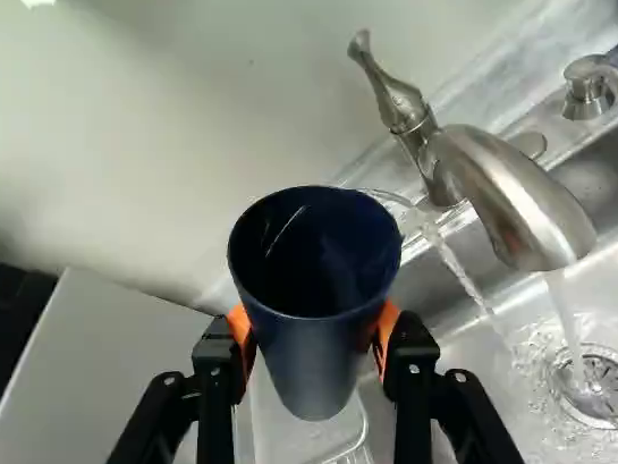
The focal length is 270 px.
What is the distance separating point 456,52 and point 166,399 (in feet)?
1.637

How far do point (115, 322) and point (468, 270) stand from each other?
1.809 feet

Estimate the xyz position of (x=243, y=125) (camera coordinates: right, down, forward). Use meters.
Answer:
(-0.091, -0.147, 0.389)

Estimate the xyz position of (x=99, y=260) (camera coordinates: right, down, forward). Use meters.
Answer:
(-0.371, 0.051, 0.478)

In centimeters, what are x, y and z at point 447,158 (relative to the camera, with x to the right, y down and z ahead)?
(10.1, -5.3, 20.1)

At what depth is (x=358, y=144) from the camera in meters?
0.445

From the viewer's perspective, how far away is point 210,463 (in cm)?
8.3

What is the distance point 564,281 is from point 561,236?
409mm

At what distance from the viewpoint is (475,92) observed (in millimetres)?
399

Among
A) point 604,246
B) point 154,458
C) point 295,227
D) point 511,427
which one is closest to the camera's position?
point 154,458

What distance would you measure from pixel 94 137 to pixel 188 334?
0.330 meters

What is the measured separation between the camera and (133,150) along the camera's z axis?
1.243 feet

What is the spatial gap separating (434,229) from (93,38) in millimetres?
473

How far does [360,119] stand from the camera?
16.52 inches

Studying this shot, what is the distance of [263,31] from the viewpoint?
0.330m

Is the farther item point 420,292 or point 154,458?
point 420,292

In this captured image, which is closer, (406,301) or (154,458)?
(154,458)

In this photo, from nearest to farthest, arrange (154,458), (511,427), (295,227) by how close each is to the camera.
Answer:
(154,458) → (295,227) → (511,427)

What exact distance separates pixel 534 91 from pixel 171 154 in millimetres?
537

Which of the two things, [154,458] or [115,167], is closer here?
[154,458]

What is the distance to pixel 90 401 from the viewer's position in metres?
0.308

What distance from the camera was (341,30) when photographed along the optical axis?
34.5cm

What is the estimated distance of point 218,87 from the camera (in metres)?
0.355
